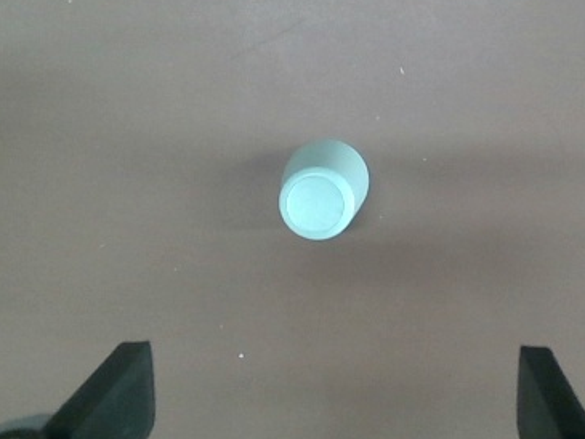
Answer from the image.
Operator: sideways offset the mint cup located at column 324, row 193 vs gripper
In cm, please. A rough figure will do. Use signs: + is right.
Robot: -3
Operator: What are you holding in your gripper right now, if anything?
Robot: Nothing, it's empty.
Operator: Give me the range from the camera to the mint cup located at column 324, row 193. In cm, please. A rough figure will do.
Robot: 46
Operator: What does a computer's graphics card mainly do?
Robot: It processes and produces the images shown on the screen.
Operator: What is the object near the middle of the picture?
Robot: A light blue-green cup.
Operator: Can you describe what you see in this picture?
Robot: A light blue-green cup sits on a plain grey-brown surface, with dark gripper fingers visible at the two bottom corners.
